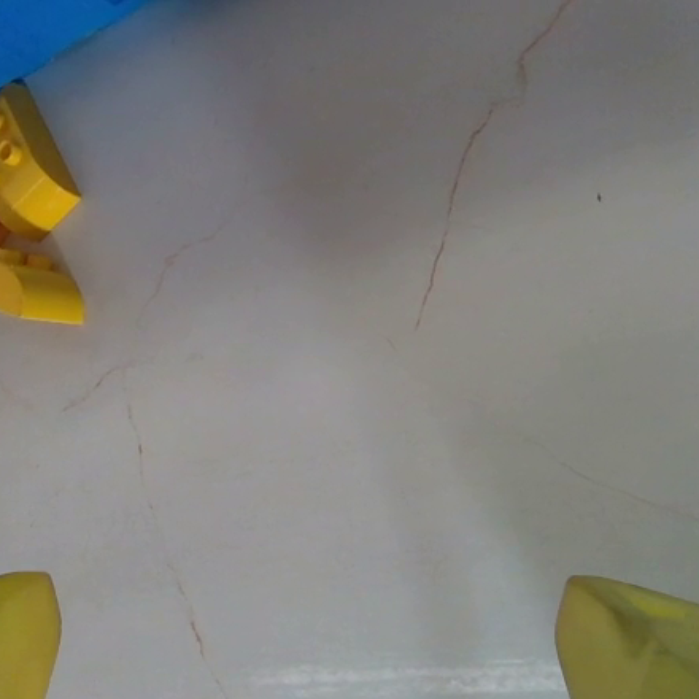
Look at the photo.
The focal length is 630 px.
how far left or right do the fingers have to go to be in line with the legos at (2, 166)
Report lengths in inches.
5.0in left.
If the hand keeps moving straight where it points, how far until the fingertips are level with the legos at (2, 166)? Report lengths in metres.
0.200m.
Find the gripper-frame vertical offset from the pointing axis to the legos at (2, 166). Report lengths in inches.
1.4in up.
